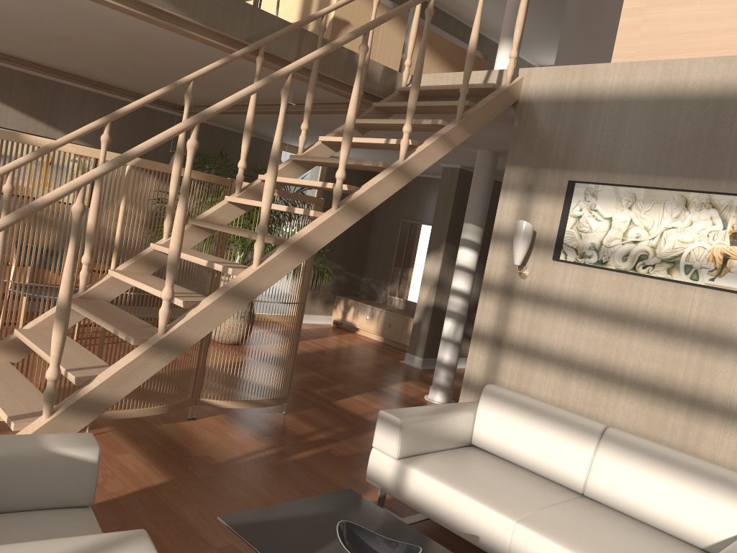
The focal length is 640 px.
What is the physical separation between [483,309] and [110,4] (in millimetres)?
2834

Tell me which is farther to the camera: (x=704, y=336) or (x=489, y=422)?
(x=489, y=422)

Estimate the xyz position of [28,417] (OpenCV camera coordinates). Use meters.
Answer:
(-1.35, 0.56, 2.53)

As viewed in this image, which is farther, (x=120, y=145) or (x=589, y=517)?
(x=120, y=145)

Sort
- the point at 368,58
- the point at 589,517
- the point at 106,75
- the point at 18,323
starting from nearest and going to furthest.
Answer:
1. the point at 589,517
2. the point at 18,323
3. the point at 368,58
4. the point at 106,75

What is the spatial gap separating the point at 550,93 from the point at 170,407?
10.3 feet

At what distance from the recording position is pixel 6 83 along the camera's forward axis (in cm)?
611

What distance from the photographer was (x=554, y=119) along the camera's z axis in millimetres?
3974

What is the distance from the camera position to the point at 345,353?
7578 mm

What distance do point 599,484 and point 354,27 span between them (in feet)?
14.4

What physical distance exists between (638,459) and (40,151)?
10.6 ft

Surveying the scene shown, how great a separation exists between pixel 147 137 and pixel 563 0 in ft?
19.4

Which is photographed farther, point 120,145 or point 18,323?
point 120,145

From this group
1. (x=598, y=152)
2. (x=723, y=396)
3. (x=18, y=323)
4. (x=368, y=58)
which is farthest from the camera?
(x=368, y=58)

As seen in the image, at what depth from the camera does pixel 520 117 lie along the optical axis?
415cm

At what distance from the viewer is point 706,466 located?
283cm

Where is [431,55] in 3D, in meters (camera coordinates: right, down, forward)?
(0.64, -2.25, 6.51)

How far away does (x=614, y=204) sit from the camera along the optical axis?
3.65 meters

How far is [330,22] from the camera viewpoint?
5611mm

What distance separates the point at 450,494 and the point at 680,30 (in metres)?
2.89

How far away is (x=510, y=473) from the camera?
324cm

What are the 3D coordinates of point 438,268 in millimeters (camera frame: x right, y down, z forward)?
(817, -96, 7428)

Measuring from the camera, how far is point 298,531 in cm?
244
